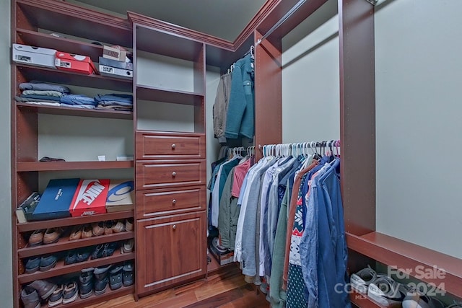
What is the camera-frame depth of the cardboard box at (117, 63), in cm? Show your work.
Edges: (98, 60), (132, 66)
Actual size parallel to the image plane ~ 26.7 cm
Apparent size = sqrt((132 - 98)**2 + (66 - 60)**2) = 35 px
Focal length ~ 190 px
Distance = focal length * actual size / apparent size = 190 * 26.7 / 35 = 144.9 cm
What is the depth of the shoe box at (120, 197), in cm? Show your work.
Edges: (119, 179), (119, 211)
Actual size parallel to the image plane ~ 25.9 cm
Apparent size = 211 - 179 = 32 px
Distance = focal length * actual size / apparent size = 190 * 25.9 / 32 = 153.8 cm
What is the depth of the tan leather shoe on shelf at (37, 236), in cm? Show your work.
Edges: (36, 230), (36, 245)
Actual size parallel to the image plane ~ 10.8 cm
Apparent size = 245 - 230 = 15 px
Distance = focal length * actual size / apparent size = 190 * 10.8 / 15 = 136.8 cm
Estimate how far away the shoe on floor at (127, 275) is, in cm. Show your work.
Edges: (127, 262), (128, 286)
Actual size parallel to the image plane ~ 19.5 cm
Apparent size = sqrt((128 - 127)**2 + (286 - 262)**2) = 24 px
Distance = focal length * actual size / apparent size = 190 * 19.5 / 24 = 154.4 cm
